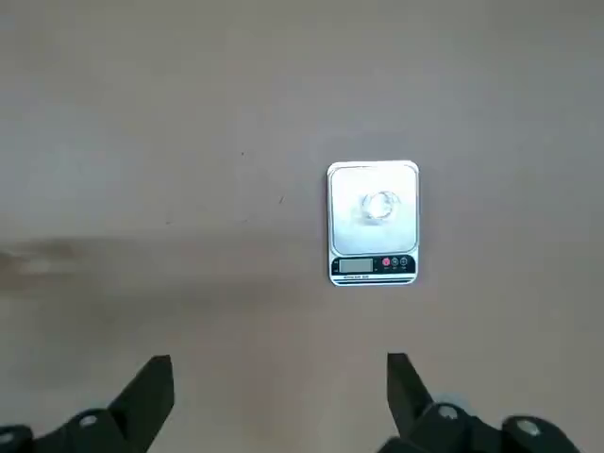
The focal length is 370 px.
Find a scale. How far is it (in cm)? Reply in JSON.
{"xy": [372, 195], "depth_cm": 57.7}
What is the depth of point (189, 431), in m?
0.657
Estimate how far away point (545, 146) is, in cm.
59.6
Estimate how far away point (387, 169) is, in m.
0.573
